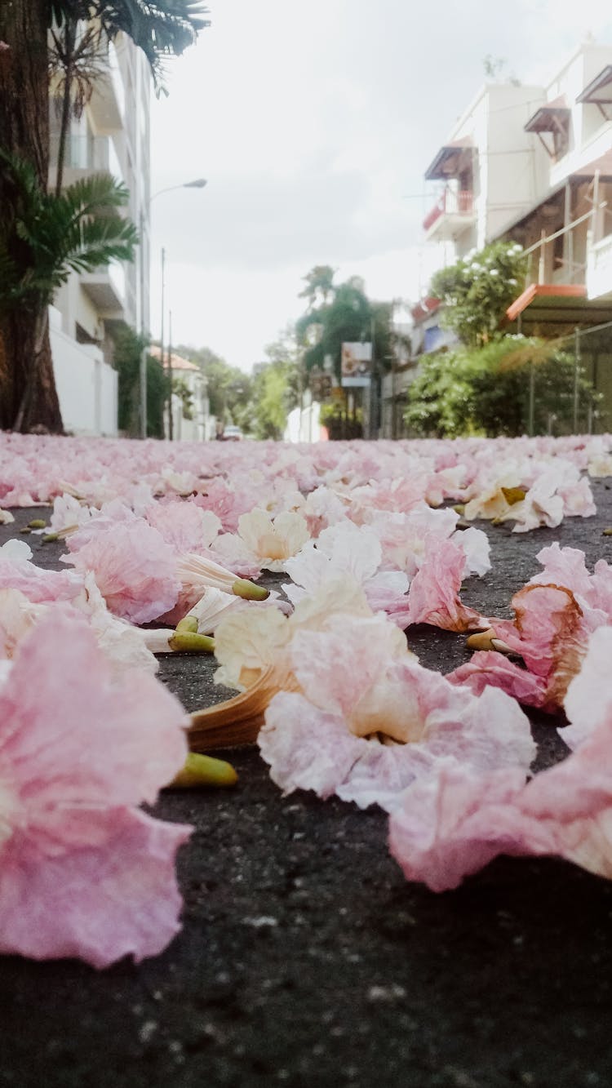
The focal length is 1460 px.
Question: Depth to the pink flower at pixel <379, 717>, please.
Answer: 0.362 meters

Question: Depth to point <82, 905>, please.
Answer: 0.353 meters

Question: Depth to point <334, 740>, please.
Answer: 0.361 meters

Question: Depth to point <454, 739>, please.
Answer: 0.361 meters

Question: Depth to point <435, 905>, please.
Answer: 0.356 meters

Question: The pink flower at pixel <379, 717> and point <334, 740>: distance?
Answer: 0.013 meters

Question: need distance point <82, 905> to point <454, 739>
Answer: 0.099 meters

